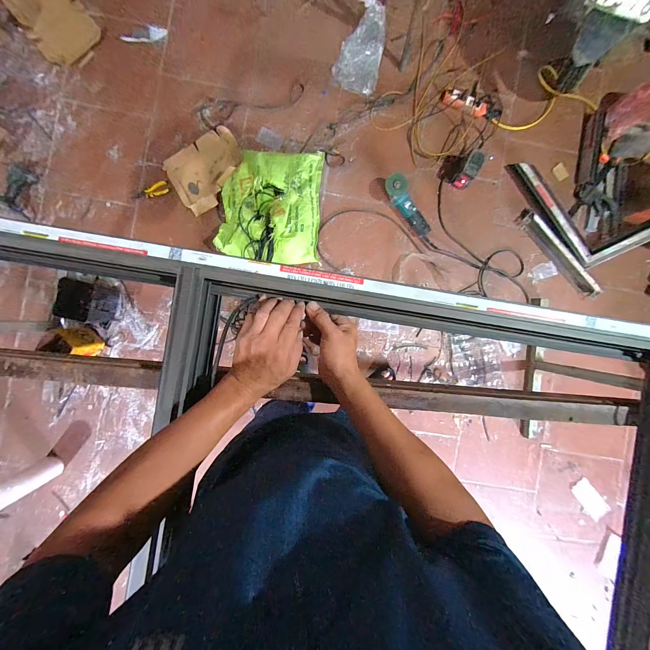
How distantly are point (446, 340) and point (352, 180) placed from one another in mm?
841

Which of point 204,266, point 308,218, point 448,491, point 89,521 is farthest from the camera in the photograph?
point 308,218

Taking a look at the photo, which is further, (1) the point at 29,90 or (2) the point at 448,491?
(1) the point at 29,90

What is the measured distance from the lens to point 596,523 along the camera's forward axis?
1311mm

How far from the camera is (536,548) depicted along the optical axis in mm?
1322

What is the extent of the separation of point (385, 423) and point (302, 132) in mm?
1359

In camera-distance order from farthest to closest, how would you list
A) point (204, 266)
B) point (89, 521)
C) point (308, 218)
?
point (308, 218) > point (204, 266) > point (89, 521)

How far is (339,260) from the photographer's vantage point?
51.62 inches

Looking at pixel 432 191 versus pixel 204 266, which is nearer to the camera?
pixel 204 266

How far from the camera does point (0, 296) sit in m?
1.23

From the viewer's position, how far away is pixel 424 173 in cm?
127.6

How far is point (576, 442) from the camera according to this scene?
1342 mm

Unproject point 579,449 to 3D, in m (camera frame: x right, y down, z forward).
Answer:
(1.181, 0.580, 1.342)

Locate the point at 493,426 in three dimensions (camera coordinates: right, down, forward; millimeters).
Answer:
(771, 462, 1318)

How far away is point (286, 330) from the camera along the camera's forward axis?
41.1cm

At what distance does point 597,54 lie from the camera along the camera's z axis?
96.6 cm

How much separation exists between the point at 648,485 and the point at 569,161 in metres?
1.41

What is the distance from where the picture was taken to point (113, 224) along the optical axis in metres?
1.27

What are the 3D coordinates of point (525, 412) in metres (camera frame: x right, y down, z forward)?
(0.337, 0.147, 0.484)

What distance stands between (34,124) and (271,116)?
102.5cm

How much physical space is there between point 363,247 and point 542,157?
3.045 ft

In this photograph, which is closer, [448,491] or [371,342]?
[448,491]

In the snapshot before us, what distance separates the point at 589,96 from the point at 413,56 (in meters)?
0.81
